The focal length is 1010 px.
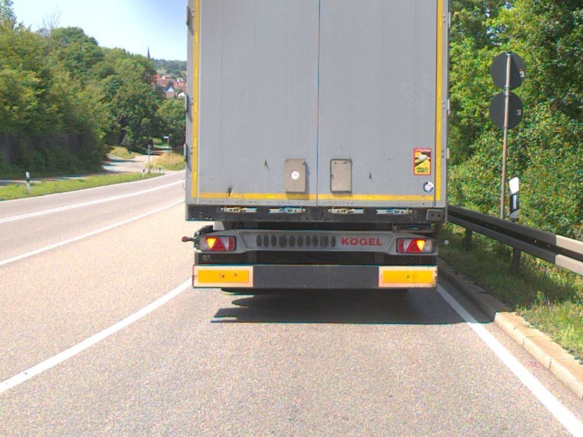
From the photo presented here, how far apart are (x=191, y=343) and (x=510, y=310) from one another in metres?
3.36

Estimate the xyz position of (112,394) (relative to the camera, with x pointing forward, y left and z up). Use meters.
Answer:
(6.79, 1.17, -1.10)

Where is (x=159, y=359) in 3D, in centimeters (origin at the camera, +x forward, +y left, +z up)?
(808, 104, -106)

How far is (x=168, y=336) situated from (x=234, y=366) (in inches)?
59.8

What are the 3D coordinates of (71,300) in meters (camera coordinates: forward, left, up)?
(11.41, 2.42, -0.86)

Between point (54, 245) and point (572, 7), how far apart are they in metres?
9.94

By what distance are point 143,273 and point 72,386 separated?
7.27 metres

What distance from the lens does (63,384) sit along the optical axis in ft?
23.4

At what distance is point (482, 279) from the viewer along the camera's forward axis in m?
12.7

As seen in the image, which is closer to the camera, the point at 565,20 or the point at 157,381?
the point at 157,381

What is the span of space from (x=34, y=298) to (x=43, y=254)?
5495 millimetres

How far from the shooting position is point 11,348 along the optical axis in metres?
8.45

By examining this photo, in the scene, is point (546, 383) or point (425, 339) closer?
point (546, 383)

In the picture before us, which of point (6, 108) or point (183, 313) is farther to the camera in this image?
point (6, 108)

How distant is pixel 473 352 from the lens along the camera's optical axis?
9.27 m

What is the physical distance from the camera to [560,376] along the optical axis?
290 inches

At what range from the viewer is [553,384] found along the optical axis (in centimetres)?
716

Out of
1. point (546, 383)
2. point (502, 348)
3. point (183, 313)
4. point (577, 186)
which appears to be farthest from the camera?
point (577, 186)

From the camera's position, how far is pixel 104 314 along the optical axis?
34.7ft

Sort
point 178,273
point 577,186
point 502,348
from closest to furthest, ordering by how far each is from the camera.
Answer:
point 502,348 → point 178,273 → point 577,186

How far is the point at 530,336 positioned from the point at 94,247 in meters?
11.4

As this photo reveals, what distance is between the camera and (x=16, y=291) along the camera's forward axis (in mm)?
12220

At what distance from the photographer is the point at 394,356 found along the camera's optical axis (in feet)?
26.7
